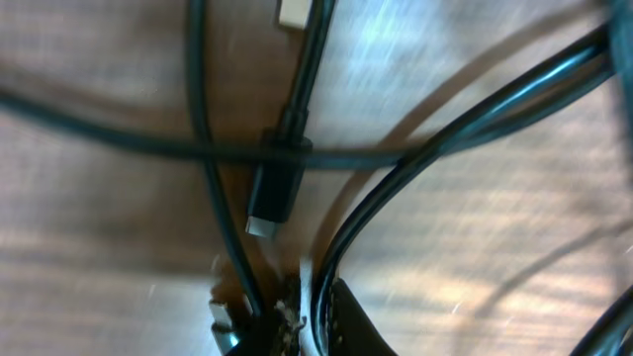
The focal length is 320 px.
Tell me the distance between the camera and the spot at pixel (x=279, y=89). Depth: 0.077 meters.
i need the depth for the spot at pixel (x=502, y=167) Maybe 0.091 meters.
Check: the spot at pixel (x=226, y=196) nearer than 0.2 meters to camera? yes
Can you tell if the spot at pixel (x=320, y=279) is closer to the camera than the spot at pixel (x=576, y=324)? yes
What distance separates the spot at pixel (x=29, y=94) from the camera? Looks like 0.072 meters.
